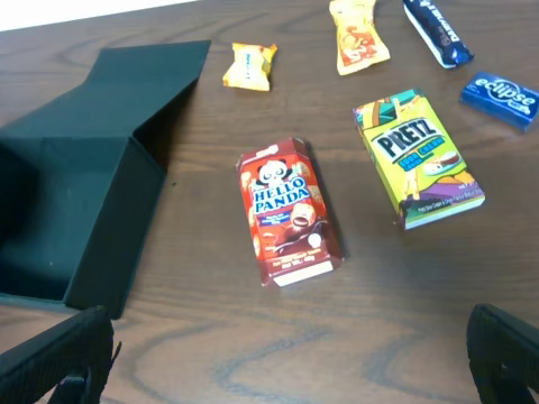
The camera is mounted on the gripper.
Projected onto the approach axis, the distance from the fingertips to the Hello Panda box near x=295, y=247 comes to 0.212 metres.
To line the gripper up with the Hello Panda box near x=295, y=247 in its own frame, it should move 0.009 metres right and 0.105 metres down.
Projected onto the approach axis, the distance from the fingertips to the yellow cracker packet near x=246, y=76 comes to 0.431 metres.
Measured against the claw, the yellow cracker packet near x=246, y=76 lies left.
